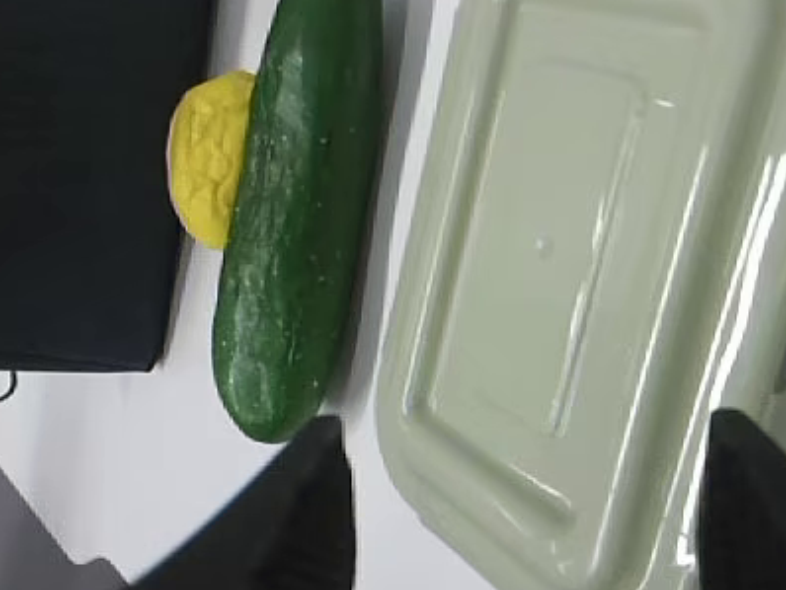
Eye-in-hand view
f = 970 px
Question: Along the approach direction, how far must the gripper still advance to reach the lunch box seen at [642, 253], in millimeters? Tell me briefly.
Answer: 52mm in the pointing direction.

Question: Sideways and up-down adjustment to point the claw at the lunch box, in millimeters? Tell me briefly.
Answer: Move the gripper 22mm right and 8mm up.

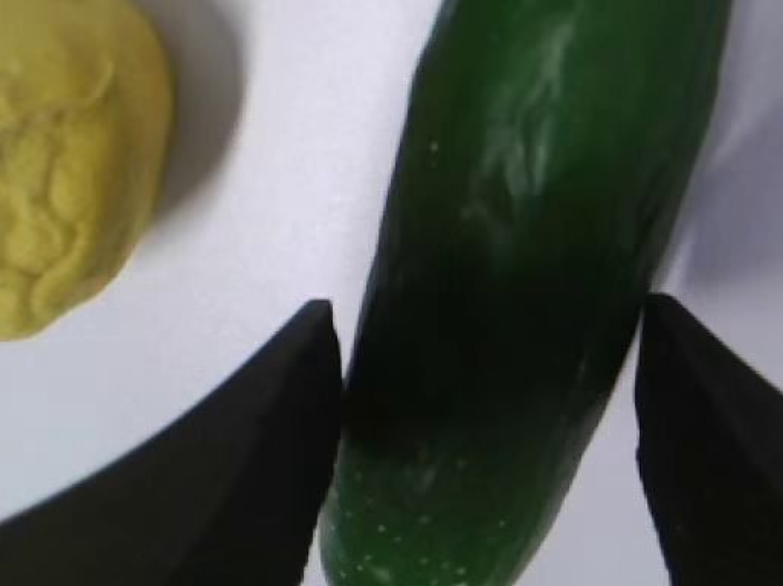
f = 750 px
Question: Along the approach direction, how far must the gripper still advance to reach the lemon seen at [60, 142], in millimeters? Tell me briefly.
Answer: 6mm in the pointing direction.

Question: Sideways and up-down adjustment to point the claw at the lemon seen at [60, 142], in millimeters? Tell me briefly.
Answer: Move the gripper 62mm left and 34mm up.

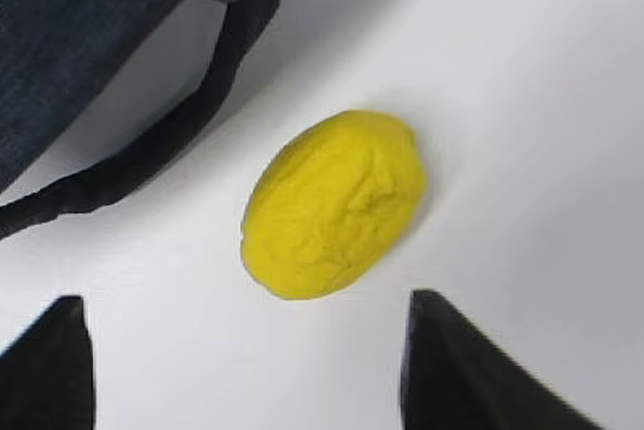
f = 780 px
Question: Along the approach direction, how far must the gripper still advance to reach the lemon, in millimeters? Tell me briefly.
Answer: 109mm in the pointing direction.

